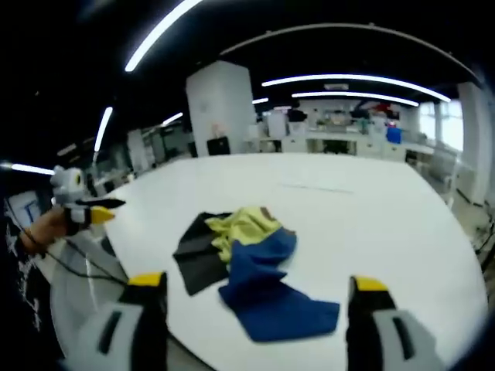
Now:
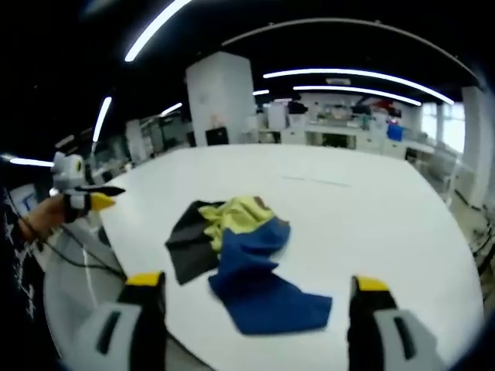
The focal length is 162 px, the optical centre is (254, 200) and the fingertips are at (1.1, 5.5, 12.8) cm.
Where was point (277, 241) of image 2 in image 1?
[284, 250]
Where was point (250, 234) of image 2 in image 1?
[258, 245]
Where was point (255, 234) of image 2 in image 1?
[263, 245]
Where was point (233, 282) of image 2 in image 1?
[243, 292]
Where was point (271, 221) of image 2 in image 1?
[277, 231]
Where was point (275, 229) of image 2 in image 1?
[282, 239]
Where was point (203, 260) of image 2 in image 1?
[211, 270]
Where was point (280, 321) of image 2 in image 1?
[290, 327]
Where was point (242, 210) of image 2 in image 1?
[249, 221]
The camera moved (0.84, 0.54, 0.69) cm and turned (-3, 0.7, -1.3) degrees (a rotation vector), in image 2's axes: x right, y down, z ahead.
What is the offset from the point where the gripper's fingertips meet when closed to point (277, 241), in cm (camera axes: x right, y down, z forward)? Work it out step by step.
Same point in image 1: (284, 250)
Lens distortion: small
Corrected for the turn = (284, 250) rotated by (3, -0.7, 1.3) degrees = (281, 241)
Shift in x = 281 - 277 = 4 px, too small to triangulate
Depth by eye ≈ 29.0 cm
Right of the camera ≈ 4.3 cm
Down from the camera ≈ 7.4 cm
Offset = (right, down, depth) - fingertips = (4.3, 7.4, 29.0) - (1.1, 5.5, 12.8) = (3.2, 1.9, 16.2) cm
Would closing now pinch that exact spot? no
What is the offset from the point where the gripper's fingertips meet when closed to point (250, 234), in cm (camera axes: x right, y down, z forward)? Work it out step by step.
Same point in image 1: (258, 245)
Lens distortion: small
Corrected for the turn = (258, 245) rotated by (3, -0.7, 1.3) degrees = (255, 236)
Shift in x = 255 - 250 = 5 px, too small to triangulate
Depth by eye ≈ 29.6 cm
Right of the camera ≈ -0.6 cm
Down from the camera ≈ 6.3 cm
Offset = (right, down, depth) - fingertips = (-0.6, 6.3, 29.6) - (1.1, 5.5, 12.8) = (-1.7, 0.8, 16.8) cm
Would closing now pinch that exact spot? no
